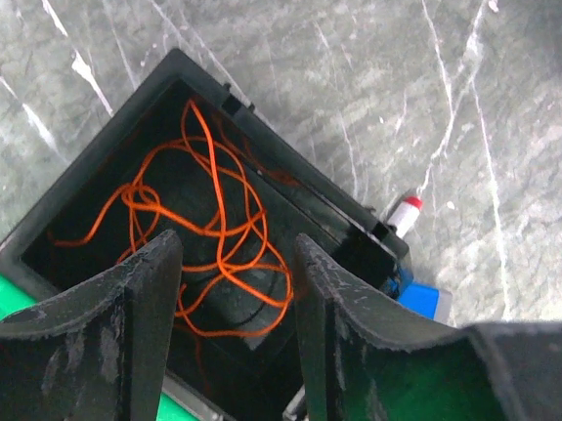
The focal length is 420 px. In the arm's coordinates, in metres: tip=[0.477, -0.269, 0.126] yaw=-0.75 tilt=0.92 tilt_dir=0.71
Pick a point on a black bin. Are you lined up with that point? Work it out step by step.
Black bin: at (235, 371)
Spot straight below the gripper: (217, 222)
Offset right in the picture ≈ 0.010 m
Offset up in the picture ≈ -0.082 m
Picture right, in the arm's axes = (cos(yaw), sin(yaw)) = (cos(-0.75), sin(-0.75)) = (0.732, -0.682)
Picture up, in the arm's axes = (-sin(yaw), cos(yaw)) = (0.682, 0.732)
Move = offset right · picture right + offset up · picture up = 0.010 · (0.732, -0.682) + (-0.082) · (0.682, 0.732) = (-0.049, -0.067) m
Target = tip + move = (0.477, -0.269) + (-0.049, -0.067) = (0.428, -0.336) m
Length of the move = √((-0.049)² + (-0.067)²) = 0.083 m
Lined up (within 0.02 m)? 0.083 ≥ 0.02, so no
